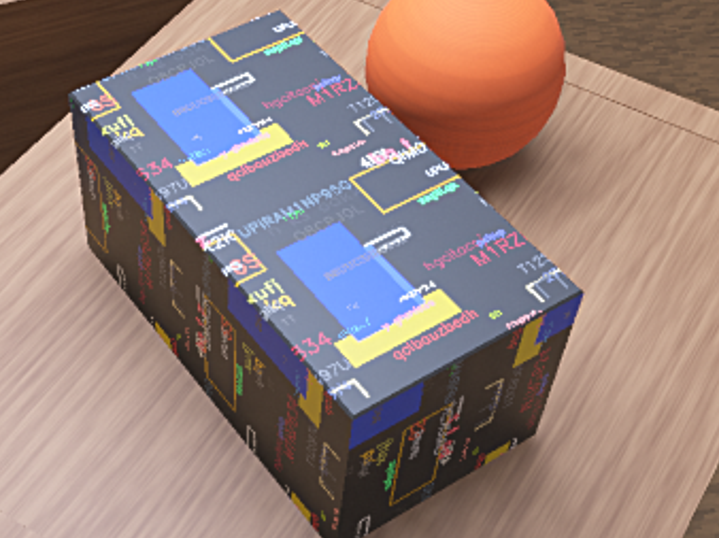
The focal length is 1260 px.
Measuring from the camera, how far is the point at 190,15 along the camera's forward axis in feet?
1.634

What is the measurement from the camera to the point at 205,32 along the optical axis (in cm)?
49.2

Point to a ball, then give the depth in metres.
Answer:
(469, 62), 0.402 metres

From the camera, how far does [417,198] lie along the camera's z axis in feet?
1.133

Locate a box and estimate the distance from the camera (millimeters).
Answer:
(318, 271), 325 millimeters

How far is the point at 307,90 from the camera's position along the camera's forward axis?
1.221ft

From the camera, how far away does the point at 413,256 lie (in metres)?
0.331

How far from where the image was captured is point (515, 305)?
0.322 metres
